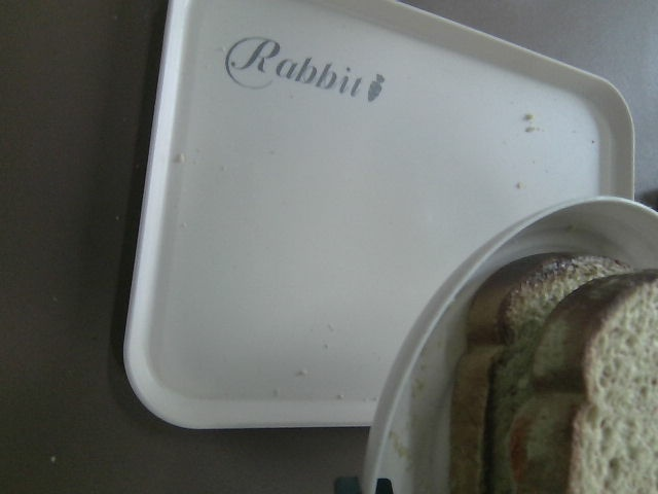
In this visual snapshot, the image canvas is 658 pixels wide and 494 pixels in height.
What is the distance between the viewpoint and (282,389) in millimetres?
236

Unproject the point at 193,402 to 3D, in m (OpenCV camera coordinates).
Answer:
(-0.062, 0.070, 0.219)

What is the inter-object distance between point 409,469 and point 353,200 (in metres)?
0.146

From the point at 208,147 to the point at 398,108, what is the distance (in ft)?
0.376

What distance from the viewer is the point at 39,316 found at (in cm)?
20.0

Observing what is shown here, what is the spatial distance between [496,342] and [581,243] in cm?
6.7

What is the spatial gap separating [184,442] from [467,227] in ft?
0.643

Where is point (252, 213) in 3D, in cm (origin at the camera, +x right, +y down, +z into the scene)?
(-3.9, -1.8, 24.0)

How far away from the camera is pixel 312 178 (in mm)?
255

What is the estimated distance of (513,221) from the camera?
30.7cm

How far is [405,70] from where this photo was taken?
0.931 feet

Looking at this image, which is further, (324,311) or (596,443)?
(324,311)

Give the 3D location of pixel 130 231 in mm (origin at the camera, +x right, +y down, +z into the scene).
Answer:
(-90, -9, 217)

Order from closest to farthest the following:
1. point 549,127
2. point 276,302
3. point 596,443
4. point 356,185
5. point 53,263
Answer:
point 596,443
point 53,263
point 276,302
point 356,185
point 549,127

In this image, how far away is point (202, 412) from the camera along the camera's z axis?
0.722ft

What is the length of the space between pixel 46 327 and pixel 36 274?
0.90 inches

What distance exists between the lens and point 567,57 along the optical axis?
13.34 inches

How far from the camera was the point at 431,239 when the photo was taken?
28.2 centimetres

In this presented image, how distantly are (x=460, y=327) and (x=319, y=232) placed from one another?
0.106 m

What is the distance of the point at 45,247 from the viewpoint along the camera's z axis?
8.01 inches

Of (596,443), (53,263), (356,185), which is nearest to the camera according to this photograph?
(596,443)

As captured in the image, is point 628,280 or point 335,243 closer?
point 628,280

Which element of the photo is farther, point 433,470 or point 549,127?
point 549,127
